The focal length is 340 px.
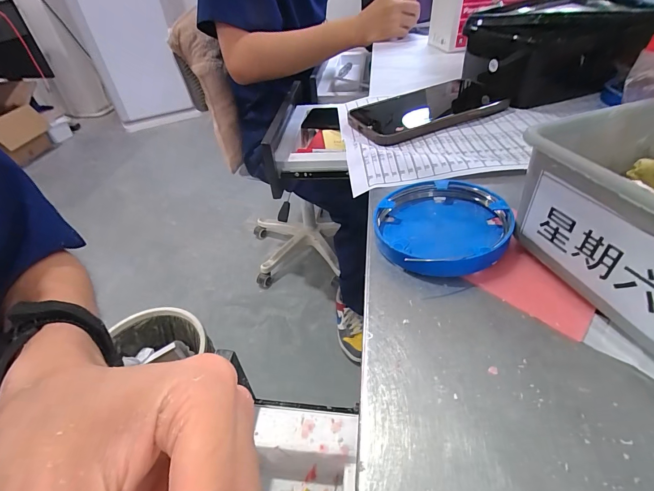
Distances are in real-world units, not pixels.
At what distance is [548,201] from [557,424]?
0.321 ft

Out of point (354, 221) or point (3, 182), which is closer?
point (3, 182)

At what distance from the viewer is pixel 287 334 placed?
1.152m

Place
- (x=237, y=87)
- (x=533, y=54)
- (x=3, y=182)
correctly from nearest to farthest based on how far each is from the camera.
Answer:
(x=3, y=182), (x=533, y=54), (x=237, y=87)

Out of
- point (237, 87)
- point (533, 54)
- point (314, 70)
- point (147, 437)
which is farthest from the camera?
point (237, 87)

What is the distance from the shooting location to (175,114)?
2.531m

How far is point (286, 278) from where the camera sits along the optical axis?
1.347 meters

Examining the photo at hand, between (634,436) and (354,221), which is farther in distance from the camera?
(354,221)

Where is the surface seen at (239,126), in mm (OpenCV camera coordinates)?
(-250, -342, 961)

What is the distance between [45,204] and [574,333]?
37.2 centimetres

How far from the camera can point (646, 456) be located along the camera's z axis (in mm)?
116

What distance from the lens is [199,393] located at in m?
0.111

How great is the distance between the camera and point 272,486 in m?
0.264

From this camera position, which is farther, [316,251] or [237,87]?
[316,251]

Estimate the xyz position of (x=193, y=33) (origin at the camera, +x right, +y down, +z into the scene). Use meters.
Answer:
(-0.341, -0.543, 0.858)

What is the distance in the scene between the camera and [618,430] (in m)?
0.123

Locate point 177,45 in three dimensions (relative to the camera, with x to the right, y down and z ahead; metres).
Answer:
(-0.384, -0.512, 0.861)

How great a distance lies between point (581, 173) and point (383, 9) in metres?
0.589

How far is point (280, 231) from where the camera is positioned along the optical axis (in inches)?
59.21

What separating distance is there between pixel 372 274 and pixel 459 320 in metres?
0.053

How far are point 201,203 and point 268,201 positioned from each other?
0.507 m

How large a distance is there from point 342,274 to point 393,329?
830mm

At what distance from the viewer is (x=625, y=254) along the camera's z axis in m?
0.136
